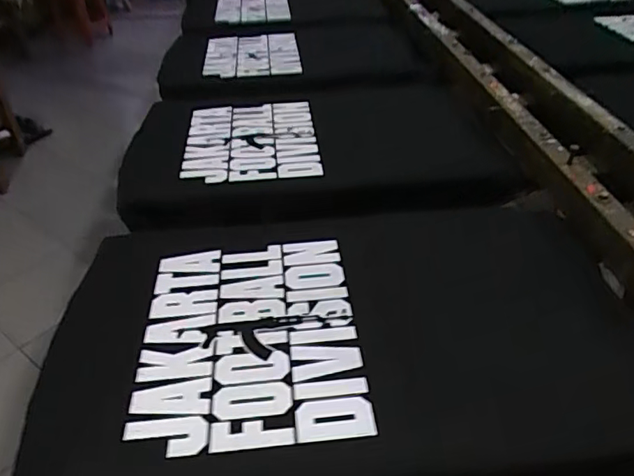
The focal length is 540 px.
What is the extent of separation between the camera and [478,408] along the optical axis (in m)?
0.705

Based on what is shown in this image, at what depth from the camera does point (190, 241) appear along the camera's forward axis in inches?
29.11

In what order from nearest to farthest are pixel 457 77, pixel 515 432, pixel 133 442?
1. pixel 133 442
2. pixel 515 432
3. pixel 457 77

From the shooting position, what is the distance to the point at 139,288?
27.11 inches

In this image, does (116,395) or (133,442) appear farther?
(116,395)

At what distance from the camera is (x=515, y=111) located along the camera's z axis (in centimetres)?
96.0

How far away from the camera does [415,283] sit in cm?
81.1

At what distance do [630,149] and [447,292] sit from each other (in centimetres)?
37.5

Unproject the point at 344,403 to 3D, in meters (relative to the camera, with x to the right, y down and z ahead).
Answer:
(0.028, 0.164, 0.533)

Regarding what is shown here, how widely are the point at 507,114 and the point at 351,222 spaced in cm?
40.6

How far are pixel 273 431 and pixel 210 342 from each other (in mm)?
139

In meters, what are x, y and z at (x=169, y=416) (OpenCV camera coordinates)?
(-0.144, 0.174, 0.526)

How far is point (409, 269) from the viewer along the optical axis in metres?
0.804

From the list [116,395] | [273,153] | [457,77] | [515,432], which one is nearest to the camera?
[116,395]

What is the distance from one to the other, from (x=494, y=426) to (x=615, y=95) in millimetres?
895

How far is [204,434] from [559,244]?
572mm

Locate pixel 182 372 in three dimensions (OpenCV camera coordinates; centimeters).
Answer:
(-14.2, 14.2, 56.8)

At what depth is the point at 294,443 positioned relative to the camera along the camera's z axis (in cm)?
50.1

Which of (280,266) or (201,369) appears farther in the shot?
(280,266)

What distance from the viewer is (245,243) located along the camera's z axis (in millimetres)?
745

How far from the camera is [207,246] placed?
2.415 feet

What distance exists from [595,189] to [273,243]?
459 millimetres

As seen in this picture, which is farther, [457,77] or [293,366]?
[457,77]
